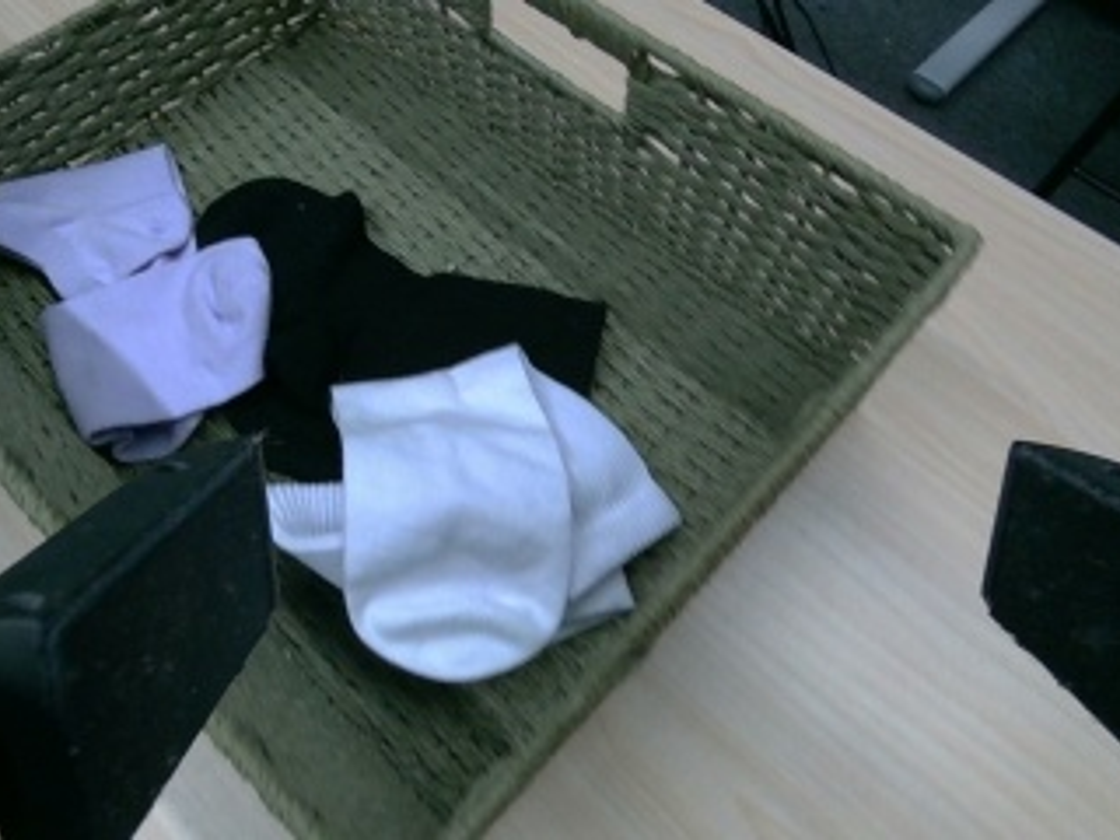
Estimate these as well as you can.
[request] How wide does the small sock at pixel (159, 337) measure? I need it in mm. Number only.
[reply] 90
